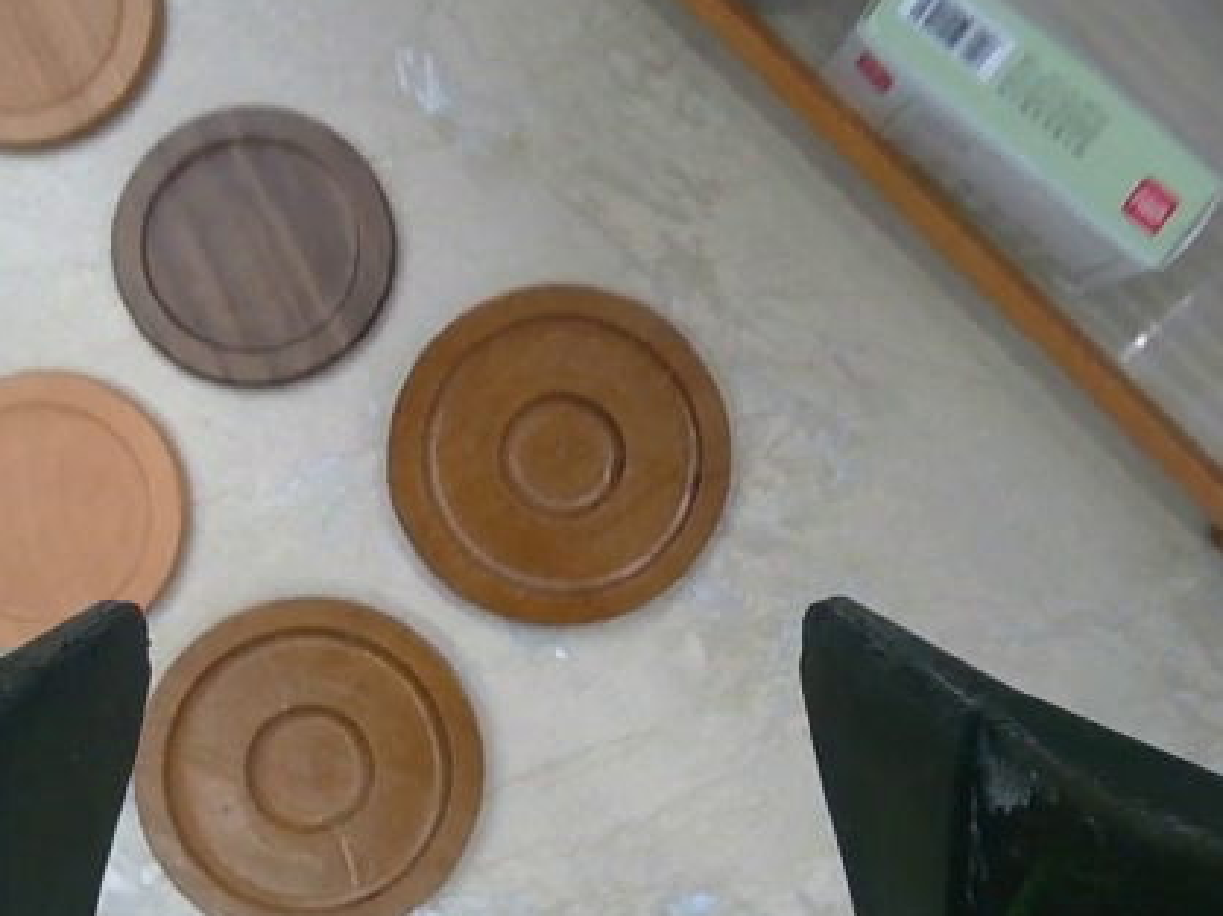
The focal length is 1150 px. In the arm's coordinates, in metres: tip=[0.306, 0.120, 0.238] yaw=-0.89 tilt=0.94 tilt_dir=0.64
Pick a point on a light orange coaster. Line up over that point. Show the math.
Light orange coaster: at (42, 490)
Going straight down, the gripper lands at: (448, 579)
Offset right in the picture ≈ -0.129 m
Offset up in the picture ≈ 0.030 m
Picture right, in the arm's axes = (cos(yaw), sin(yaw)) = (cos(-0.89), sin(-0.89)) = (0.629, -0.777)
Picture up, in the arm's axes = (-sin(yaw), cos(yaw)) = (0.777, 0.629)
Move = offset right · picture right + offset up · picture up = -0.129 · (0.629, -0.777) + 0.030 · (0.777, 0.629) = (-0.058, 0.119) m
New position = tip + move = (0.306, 0.120) + (-0.058, 0.119) = (0.248, 0.239) m
Distance to move = √((-0.058)² + 0.119²) = 0.132 m
Lined up before the move (within 0.02 m)? 0.132 ≥ 0.02, so no
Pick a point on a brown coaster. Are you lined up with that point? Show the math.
Brown coaster: at (308, 762)
Going straight down, the gripper lands at: (448, 579)
Offset right in the picture ≈ -0.045 m
Offset up in the picture ≈ -0.057 m
Picture right, in the arm's axes = (cos(yaw), sin(yaw)) = (cos(-0.89), sin(-0.89)) = (0.629, -0.777)
Picture up, in the arm's axes = (-sin(yaw), cos(yaw)) = (0.777, 0.629)
Move = offset right · picture right + offset up · picture up = -0.045 · (0.629, -0.777) + (-0.057) · (0.777, 0.629) = (-0.073, -0.001) m
New position = tip + move = (0.306, 0.120) + (-0.073, -0.001) = (0.233, 0.119) m
Distance to move = √((-0.073)² + (-0.001)²) = 0.073 m
Lined up (within 0.02 m)? 0.073 ≥ 0.02, so no
